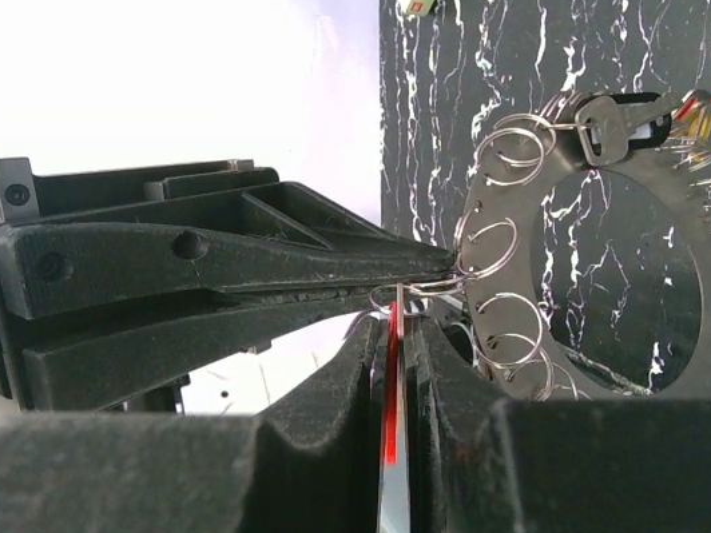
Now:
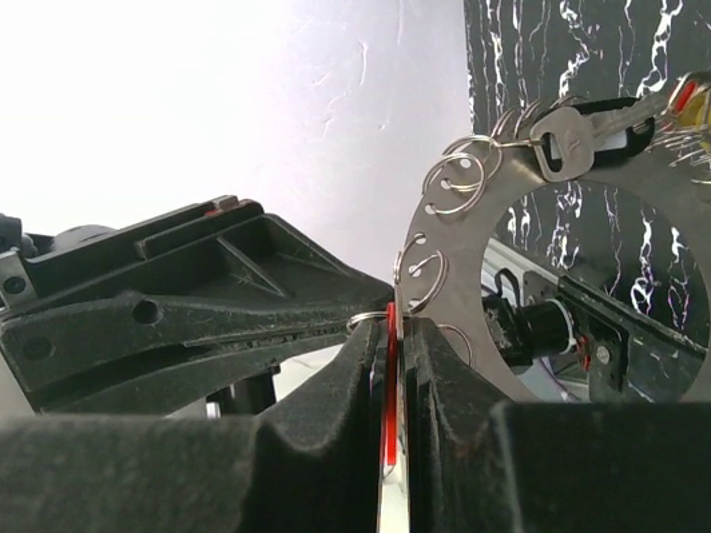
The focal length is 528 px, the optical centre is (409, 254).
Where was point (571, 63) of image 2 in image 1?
[484, 107]
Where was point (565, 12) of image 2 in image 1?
[481, 61]
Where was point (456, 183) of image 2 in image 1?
moved
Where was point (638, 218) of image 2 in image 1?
[543, 248]
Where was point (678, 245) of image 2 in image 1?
[576, 272]
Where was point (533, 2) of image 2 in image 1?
[450, 48]
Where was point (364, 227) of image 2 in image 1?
hidden
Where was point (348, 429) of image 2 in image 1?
on the gripper
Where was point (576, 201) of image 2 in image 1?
hidden
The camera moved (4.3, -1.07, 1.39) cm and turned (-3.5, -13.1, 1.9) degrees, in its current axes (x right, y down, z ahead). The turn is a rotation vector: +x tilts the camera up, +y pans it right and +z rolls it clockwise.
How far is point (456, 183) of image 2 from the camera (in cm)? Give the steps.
Match in image 1: it moved, so can't triangulate
Depth ~ 17.1 cm
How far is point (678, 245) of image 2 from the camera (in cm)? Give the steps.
Match in image 1: (576, 272)
Lens distortion: small
With the camera's turn undone = (576, 272) rotated by (3.5, 13.1, -1.9) degrees = (722, 231)
Parallax in x = 722 - 678 = 44 px
Pixels from centre = 722 - 409 = 313 px
Depth = (focal length * move right - pixels from centre * move ahead) / parallax = (528 * 4.3 - 313 * 1.39) / 44 = (2270.4 - 435.07) / 44 = 1835.33 / 44 = 41.7 cm
